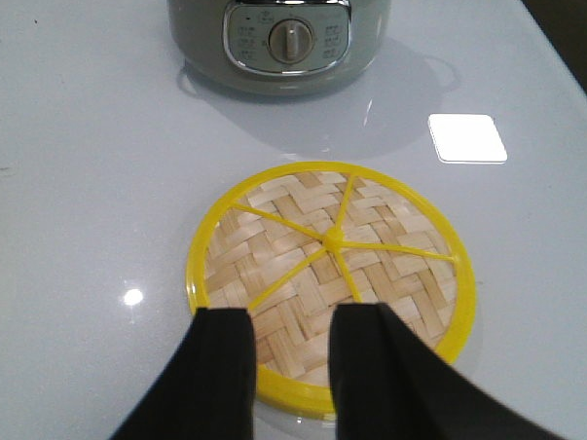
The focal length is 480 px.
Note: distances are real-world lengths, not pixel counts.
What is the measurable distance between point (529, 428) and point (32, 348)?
346 millimetres

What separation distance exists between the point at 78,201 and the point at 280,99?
0.235 m

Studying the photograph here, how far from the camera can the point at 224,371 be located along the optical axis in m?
0.087

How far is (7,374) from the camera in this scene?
32.3 centimetres

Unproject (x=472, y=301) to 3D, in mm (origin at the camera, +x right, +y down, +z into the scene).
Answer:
(131, 59, 357)

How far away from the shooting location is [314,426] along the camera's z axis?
31.1 cm

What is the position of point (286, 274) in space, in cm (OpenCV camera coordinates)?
(-0.5, 3.9, 34.3)

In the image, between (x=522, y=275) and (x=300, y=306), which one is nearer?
(x=300, y=306)

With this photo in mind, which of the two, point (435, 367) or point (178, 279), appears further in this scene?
point (178, 279)

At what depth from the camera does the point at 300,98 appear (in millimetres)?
528

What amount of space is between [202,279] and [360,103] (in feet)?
0.931

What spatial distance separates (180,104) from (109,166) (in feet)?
0.361

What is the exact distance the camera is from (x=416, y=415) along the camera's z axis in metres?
0.077

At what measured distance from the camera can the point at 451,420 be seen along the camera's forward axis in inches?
2.80

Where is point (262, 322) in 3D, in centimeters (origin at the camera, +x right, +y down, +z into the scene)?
(-2.1, 7.0, 32.7)

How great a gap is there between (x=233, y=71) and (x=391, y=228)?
23.0 centimetres

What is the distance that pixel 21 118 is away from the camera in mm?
483

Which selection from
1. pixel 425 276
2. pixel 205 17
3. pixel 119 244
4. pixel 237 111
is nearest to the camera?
pixel 425 276

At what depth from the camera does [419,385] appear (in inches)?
3.15

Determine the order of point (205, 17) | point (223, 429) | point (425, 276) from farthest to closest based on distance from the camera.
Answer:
point (205, 17), point (425, 276), point (223, 429)

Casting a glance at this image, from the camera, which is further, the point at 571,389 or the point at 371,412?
the point at 571,389

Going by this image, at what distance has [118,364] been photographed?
0.331 metres

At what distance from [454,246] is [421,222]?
0.104ft
